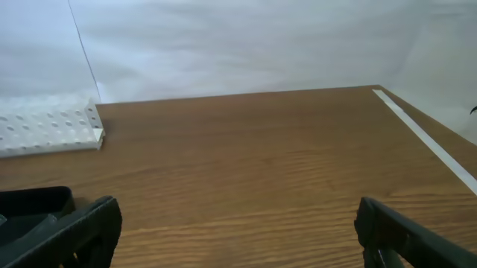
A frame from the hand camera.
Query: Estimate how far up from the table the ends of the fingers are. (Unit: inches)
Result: To bring its tips level with the table, the hand must descend 8 inches.
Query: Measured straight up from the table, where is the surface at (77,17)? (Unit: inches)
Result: The surface at (77,17) is 8 inches above the table.
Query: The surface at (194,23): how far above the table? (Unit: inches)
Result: The surface at (194,23) is 7 inches above the table.
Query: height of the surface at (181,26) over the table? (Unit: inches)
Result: Measured up from the table, the surface at (181,26) is at 7 inches.
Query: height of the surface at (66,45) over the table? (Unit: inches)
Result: Relative to the table, the height of the surface at (66,45) is 6 inches.
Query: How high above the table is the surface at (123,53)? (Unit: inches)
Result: Relative to the table, the height of the surface at (123,53) is 5 inches.
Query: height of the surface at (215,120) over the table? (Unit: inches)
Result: The surface at (215,120) is 0 inches above the table.
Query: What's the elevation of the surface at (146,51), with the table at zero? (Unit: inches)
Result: Relative to the table, the height of the surface at (146,51) is 5 inches.
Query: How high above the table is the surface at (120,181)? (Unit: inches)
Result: Measured up from the table, the surface at (120,181) is at 0 inches.
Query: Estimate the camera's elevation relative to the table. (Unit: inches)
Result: The camera is 11 inches above the table.
